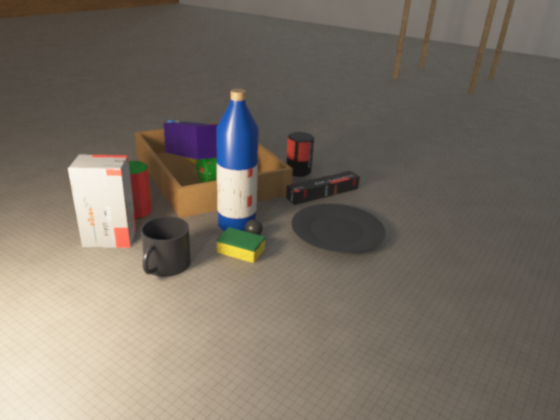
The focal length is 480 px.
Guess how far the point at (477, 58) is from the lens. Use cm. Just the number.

217.0

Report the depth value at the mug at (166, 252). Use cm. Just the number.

89.4

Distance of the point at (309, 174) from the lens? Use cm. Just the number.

136.8

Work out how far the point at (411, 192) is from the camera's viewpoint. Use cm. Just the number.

129.8

